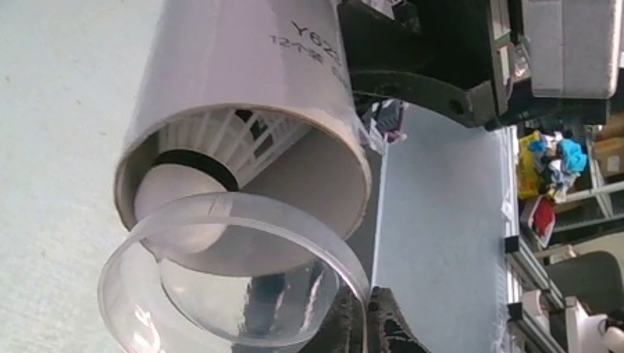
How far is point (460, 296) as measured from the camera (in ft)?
2.475

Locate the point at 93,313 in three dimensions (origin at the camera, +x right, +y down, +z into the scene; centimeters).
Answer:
(-11.9, 7.6, 33.6)

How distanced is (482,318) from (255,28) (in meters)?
0.704

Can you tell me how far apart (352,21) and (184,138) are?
0.134 m

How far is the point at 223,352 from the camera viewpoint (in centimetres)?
15.4

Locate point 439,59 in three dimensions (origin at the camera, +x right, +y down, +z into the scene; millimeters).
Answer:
(53, -48, 246)

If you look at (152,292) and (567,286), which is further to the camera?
(567,286)

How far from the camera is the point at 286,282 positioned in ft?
0.486

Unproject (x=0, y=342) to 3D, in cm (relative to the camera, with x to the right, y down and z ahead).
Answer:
(-14.7, 8.0, 29.3)

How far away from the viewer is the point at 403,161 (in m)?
0.714

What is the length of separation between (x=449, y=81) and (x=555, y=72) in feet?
0.227

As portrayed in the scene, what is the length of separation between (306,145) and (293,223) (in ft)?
0.153

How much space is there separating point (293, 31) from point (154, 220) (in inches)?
3.25

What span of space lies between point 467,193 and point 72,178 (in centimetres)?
63.6

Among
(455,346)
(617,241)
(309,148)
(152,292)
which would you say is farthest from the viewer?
(617,241)

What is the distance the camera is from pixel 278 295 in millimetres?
150

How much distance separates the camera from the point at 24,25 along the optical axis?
35.5 centimetres

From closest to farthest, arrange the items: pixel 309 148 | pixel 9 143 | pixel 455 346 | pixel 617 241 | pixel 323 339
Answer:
1. pixel 323 339
2. pixel 309 148
3. pixel 9 143
4. pixel 455 346
5. pixel 617 241

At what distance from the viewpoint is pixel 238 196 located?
5.43 inches

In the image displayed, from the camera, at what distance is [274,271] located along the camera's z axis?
0.147 meters

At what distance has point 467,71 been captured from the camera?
0.773ft

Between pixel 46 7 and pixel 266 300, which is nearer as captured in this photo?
pixel 266 300

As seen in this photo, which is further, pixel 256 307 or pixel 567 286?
pixel 567 286
